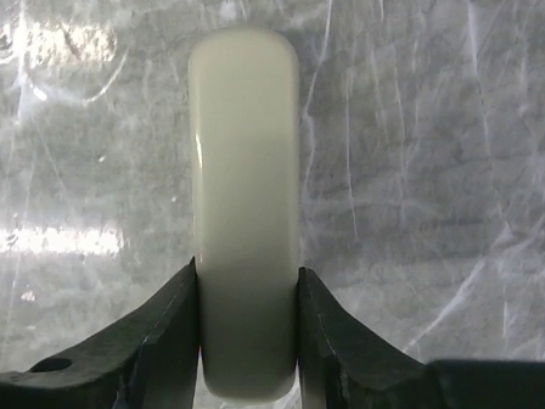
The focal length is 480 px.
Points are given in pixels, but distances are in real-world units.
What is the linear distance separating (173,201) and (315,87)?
6.3 centimetres

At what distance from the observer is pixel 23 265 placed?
17.5 centimetres

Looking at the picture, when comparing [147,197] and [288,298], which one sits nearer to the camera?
[288,298]

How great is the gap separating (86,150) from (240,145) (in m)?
0.067

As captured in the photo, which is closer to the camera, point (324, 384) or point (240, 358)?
point (324, 384)

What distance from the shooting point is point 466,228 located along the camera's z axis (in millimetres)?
177

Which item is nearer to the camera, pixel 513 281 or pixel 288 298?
pixel 288 298

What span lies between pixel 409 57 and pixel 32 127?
12.6cm

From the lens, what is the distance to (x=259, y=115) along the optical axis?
0.123 metres

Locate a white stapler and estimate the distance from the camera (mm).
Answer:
[246,235], 127 mm

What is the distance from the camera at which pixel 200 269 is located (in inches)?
5.05

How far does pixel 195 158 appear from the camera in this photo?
125 mm

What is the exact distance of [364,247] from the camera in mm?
178

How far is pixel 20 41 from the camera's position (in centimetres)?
15.0

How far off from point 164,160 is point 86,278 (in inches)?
2.17

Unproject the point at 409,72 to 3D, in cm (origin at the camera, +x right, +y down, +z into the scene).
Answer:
(4.5, -4.3, 15.9)

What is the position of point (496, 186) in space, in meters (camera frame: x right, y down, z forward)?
(0.080, -0.006, 0.173)

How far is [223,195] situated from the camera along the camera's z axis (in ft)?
0.410
